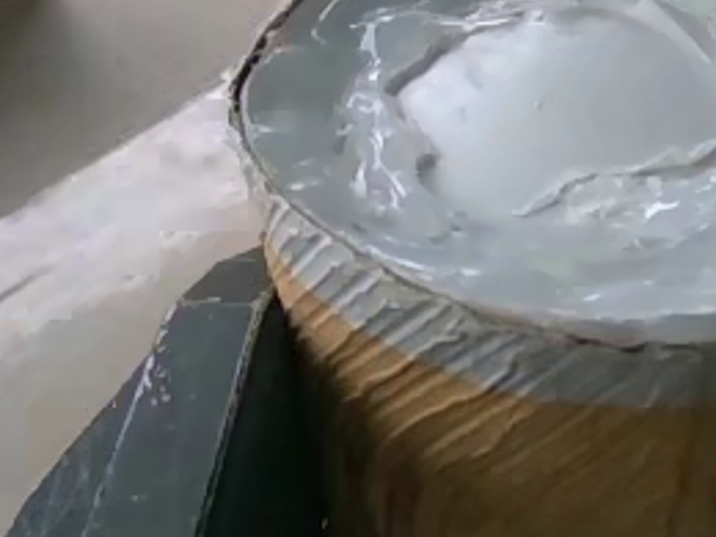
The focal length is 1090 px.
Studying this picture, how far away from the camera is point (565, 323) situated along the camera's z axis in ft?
0.211

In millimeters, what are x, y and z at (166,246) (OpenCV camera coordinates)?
(-45, -6, 266)

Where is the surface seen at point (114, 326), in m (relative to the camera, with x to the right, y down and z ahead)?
(-0.052, 0.012, 0.246)

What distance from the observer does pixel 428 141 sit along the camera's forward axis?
0.081 meters

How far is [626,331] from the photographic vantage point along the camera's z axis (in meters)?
0.064

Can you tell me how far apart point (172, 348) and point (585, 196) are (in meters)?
0.031

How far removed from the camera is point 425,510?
0.250ft

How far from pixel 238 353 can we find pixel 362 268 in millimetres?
13

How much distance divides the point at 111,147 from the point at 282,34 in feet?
0.681

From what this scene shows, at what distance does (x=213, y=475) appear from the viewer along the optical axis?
0.217 ft

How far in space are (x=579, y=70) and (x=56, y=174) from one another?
212mm

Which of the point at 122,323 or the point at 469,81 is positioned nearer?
the point at 469,81

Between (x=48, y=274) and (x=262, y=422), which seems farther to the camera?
(x=48, y=274)

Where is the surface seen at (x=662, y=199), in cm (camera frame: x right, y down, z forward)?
(2.2, -0.5, 7.6)

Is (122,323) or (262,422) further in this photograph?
(122,323)

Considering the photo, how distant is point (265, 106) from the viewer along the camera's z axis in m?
0.083

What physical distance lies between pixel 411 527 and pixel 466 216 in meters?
0.022

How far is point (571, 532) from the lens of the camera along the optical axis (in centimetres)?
7.2

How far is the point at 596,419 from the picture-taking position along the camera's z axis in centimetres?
6.7

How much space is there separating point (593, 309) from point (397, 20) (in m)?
0.038

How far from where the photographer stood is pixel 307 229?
0.073 metres
